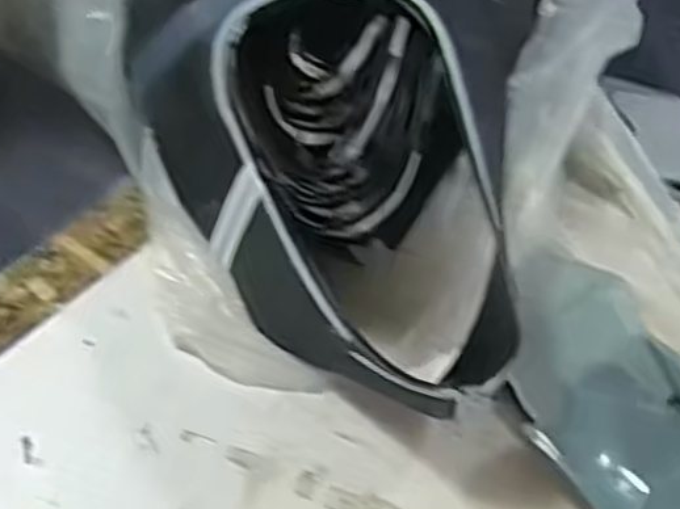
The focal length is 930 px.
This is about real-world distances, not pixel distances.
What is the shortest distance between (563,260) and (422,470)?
0.425ft

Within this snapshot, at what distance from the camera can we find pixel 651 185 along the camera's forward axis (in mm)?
489

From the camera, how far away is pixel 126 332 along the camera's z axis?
41.6cm

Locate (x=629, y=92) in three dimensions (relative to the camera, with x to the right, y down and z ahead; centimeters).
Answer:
(17.1, -9.5, 56.8)

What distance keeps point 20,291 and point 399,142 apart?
0.622 ft

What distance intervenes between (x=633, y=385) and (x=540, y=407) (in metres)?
0.045

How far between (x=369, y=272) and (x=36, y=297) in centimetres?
15.7

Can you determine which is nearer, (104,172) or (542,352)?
(542,352)

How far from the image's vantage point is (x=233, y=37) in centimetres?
42.1

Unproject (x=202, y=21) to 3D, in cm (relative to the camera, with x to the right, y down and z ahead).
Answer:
(-6.2, -10.4, 42.2)

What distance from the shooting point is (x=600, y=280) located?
0.452m

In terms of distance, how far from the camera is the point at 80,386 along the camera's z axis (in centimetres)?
39.9

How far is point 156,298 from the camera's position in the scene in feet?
1.401

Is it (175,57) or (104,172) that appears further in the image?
(104,172)

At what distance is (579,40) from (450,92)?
0.423ft

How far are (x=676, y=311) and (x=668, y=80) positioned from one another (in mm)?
213

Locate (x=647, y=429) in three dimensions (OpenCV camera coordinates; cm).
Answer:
(13.4, 7.7, 40.9)

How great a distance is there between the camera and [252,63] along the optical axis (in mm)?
418

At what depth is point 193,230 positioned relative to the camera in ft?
1.462

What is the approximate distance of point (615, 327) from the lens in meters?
0.438
